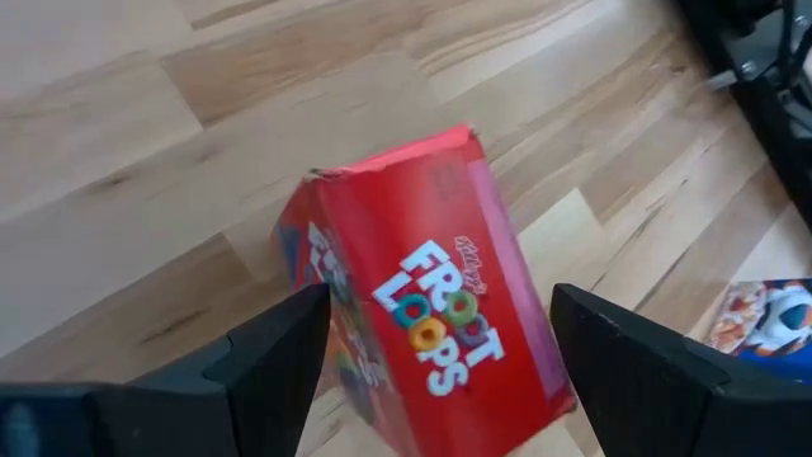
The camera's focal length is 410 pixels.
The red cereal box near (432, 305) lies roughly 26 millimetres from the fingertips.
